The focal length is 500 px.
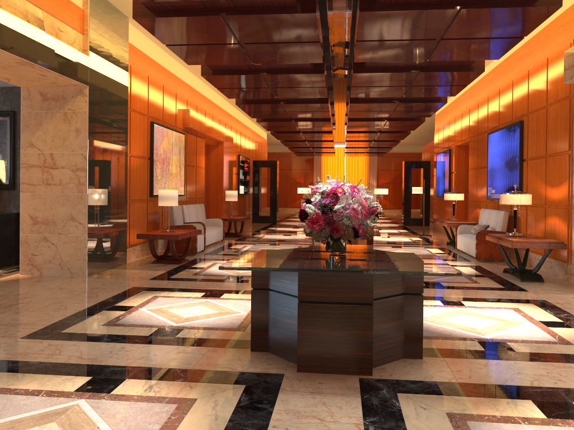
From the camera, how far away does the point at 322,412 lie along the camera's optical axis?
2826 mm

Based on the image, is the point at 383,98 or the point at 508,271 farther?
the point at 383,98

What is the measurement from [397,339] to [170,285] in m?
3.68

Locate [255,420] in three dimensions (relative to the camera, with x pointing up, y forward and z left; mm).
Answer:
(-1234, 2714, 173)

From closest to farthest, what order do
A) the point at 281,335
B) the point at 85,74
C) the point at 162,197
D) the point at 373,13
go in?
the point at 281,335, the point at 373,13, the point at 85,74, the point at 162,197

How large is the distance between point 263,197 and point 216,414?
68.5ft

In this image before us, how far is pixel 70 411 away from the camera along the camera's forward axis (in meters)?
2.80

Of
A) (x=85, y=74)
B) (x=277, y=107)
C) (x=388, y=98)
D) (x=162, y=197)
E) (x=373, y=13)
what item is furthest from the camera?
(x=277, y=107)

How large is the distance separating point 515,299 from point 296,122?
9.46 metres

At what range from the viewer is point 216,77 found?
8.85m

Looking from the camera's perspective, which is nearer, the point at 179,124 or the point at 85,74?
the point at 85,74

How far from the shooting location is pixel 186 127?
11.7 m

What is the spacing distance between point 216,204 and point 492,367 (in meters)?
12.0

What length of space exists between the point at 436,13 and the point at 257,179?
572 inches

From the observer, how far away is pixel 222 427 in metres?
2.63

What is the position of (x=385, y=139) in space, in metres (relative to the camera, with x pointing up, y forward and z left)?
(2.11, 18.69, -3.72)

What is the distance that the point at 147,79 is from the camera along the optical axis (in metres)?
9.38

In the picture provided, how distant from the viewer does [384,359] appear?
3.62 metres

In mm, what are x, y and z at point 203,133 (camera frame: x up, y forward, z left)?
(1588, 12787, 2143)

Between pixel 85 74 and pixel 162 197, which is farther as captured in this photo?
pixel 162 197

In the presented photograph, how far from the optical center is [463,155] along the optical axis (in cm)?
1421

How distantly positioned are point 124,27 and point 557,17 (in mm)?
6879

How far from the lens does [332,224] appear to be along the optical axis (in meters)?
3.86
